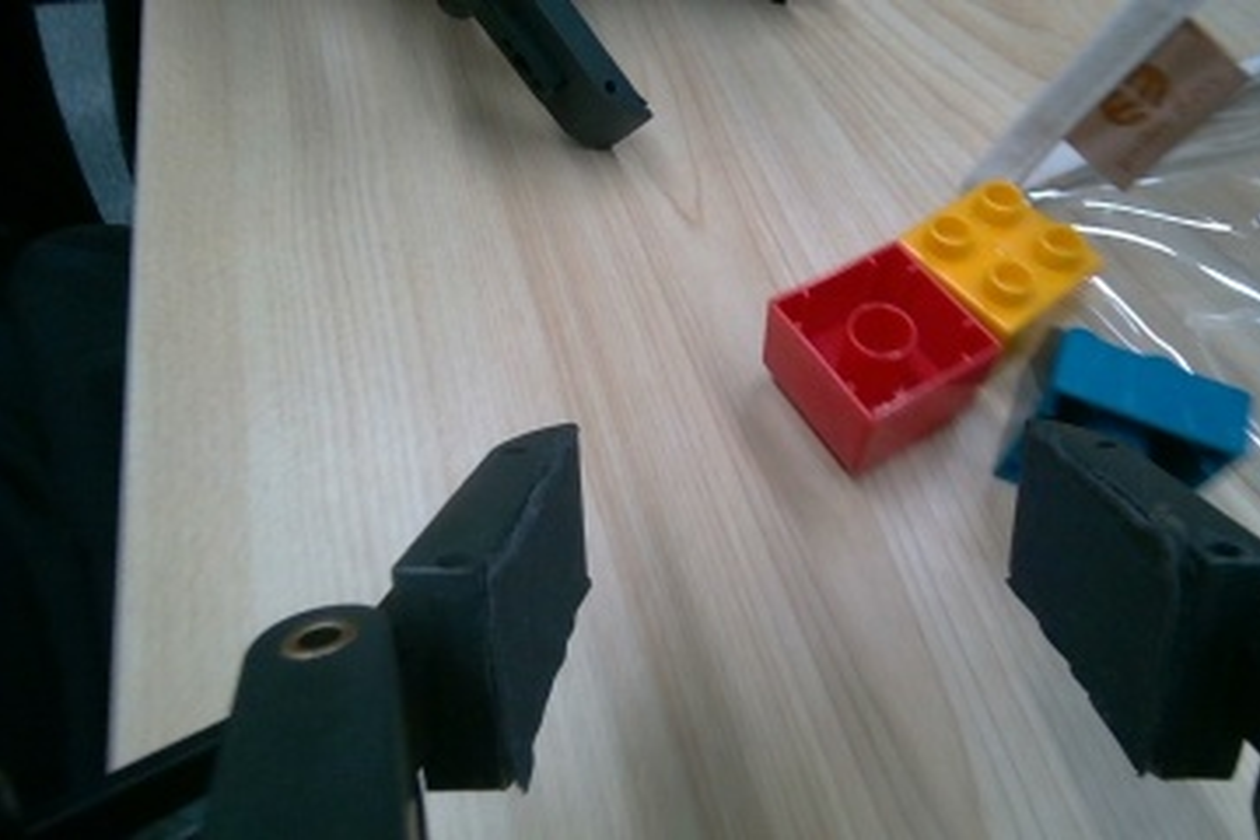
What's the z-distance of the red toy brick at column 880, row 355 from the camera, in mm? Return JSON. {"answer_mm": 137}
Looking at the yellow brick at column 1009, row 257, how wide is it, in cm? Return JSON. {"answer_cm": 3.0}
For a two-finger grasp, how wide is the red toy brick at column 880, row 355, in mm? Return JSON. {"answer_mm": 36}
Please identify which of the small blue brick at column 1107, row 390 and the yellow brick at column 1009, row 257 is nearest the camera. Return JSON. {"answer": "small blue brick"}
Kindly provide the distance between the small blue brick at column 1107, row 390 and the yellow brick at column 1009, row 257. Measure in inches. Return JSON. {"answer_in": 1.7}
